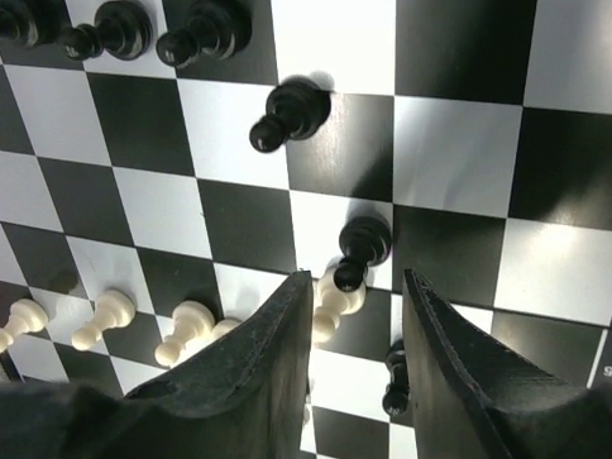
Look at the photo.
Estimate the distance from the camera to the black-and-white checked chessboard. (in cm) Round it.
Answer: I'd estimate 12 centimeters.
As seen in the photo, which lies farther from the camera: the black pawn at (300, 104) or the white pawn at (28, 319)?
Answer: the white pawn
